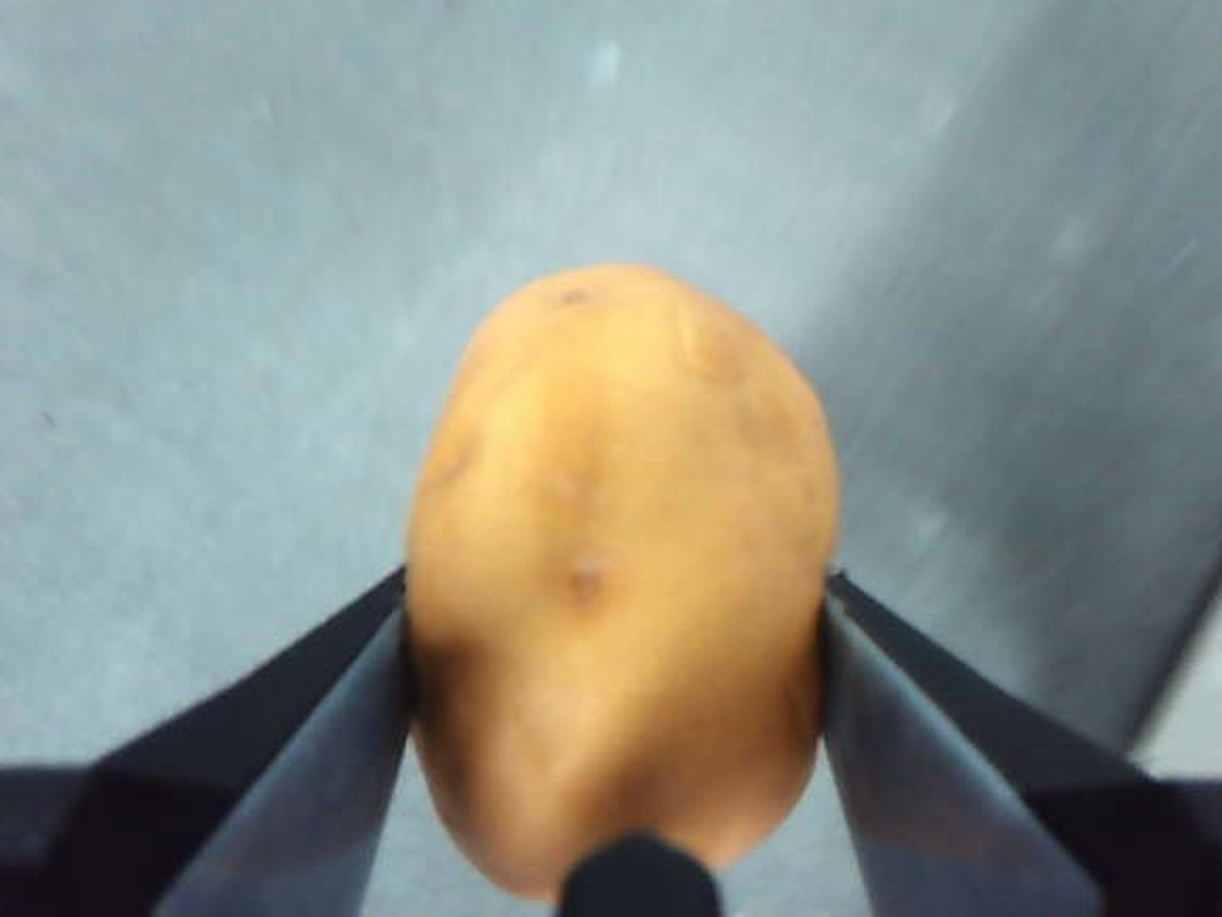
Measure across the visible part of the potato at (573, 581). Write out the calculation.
Real span ≈ 4.9 cm
Opposite edges: (409, 576), (822, 591)
Span in pixels = √((822 - 409)² + (591 - 576)²) = 413 px
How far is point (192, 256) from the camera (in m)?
0.376
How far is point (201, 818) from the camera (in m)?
0.071
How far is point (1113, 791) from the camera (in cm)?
7.1
